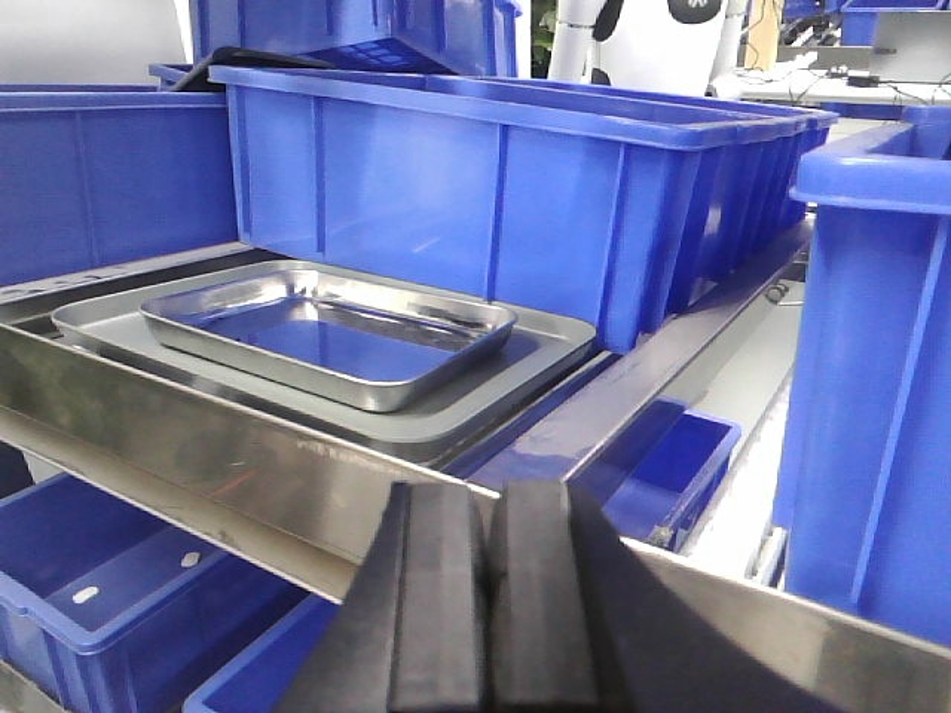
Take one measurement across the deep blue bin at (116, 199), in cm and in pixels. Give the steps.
Real span ≈ 15.0 cm
Opposite edges: (113, 92), (118, 262)
Span in the image = sqrt((118 - 113)^2 + (262 - 92)^2) = 170 px
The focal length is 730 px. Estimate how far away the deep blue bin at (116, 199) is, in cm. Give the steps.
Distance from the camera = focal length * real span / span in the image = 730 * 15.0 / 170 = 64.4 cm
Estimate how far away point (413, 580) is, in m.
0.09
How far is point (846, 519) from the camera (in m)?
0.27
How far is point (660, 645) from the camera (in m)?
0.07
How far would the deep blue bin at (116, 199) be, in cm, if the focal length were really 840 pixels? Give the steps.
Distance from the camera = focal length * real span / span in the image = 840 * 15.0 / 170 = 74.1 cm
